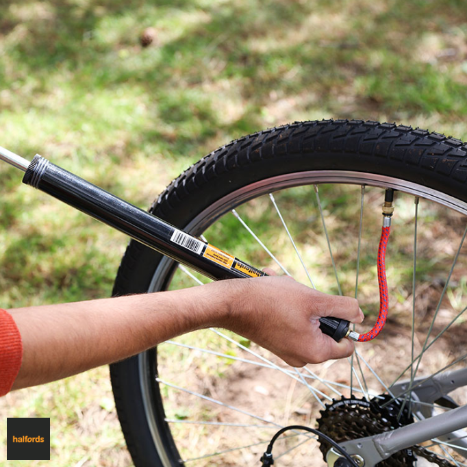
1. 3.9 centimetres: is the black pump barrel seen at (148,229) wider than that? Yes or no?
no
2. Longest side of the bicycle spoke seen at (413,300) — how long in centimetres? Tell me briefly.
Maybe 24.9 centimetres.
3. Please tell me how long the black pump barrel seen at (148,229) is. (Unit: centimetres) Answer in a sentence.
I'd put the black pump barrel seen at (148,229) at 36.7 centimetres.
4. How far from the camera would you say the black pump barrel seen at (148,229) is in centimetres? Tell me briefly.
Roughly 84.2 centimetres.
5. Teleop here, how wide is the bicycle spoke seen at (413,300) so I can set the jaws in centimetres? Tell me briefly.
Somewhere near 0.2 centimetres.
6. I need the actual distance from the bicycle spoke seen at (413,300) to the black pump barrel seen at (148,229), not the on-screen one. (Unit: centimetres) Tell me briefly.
roughly 30.8 centimetres
